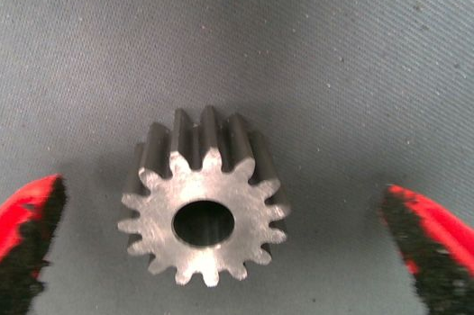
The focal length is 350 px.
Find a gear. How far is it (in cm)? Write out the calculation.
Pixel: (205, 197)
Edge pixels: (128, 185), (288, 209)
Span in pixels = sqrt((288 - 128)^2 + (209 - 185)^2) = 162 px
Actual span: about 3.9 cm
Distance = focal length * actual span / span in pixels = 350 * 3.9 / 162 = 8.4 cm
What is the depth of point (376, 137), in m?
0.104
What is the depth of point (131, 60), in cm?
9.6
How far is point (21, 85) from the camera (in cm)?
9.9
